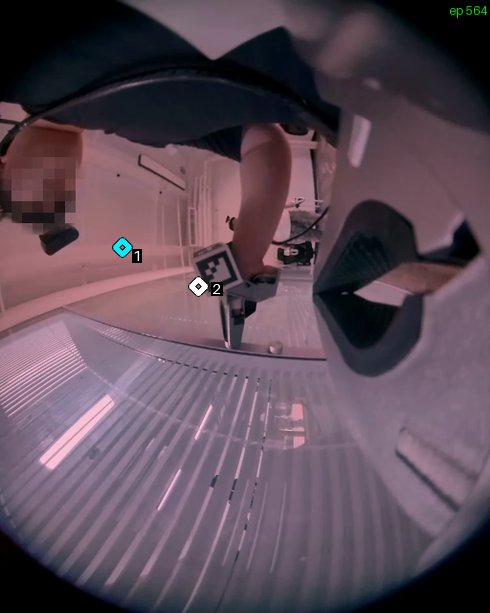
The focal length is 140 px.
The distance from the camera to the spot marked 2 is 1.09 metres.
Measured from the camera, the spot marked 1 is 1.93 metres away.
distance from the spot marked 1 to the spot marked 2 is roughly 2.03 metres
